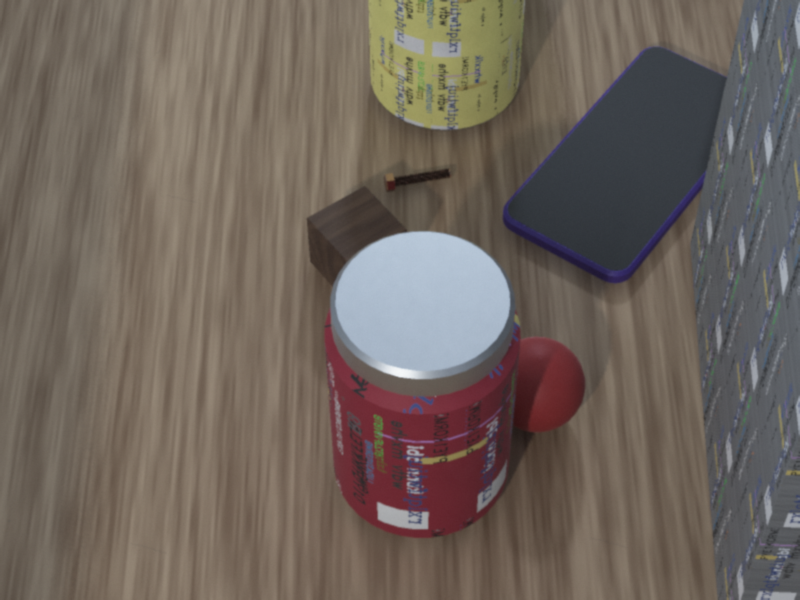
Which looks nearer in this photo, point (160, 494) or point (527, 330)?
point (160, 494)

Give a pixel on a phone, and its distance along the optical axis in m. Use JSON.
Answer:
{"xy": [624, 167], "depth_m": 0.757}

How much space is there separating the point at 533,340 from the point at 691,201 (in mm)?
137

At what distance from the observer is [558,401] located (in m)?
0.651

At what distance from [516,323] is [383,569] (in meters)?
0.121

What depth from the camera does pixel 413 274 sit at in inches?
22.89

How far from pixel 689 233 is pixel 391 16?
0.170 meters

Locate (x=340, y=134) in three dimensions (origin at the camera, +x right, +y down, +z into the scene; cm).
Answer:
(-2.9, -8.1, 78.2)

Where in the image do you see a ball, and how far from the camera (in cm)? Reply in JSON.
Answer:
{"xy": [547, 385], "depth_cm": 64.9}

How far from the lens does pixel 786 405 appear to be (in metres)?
0.514

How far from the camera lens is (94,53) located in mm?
817

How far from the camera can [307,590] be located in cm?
63.4

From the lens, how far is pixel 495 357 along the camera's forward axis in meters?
0.567

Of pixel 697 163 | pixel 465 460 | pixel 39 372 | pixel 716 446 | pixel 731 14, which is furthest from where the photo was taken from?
pixel 731 14

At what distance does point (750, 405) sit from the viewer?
0.575 meters

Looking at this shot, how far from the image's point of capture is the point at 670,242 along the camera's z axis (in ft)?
2.428

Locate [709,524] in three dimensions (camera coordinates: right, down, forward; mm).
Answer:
(126, 91, 651)

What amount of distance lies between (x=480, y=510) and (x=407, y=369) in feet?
0.354

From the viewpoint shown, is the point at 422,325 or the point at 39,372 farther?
the point at 39,372
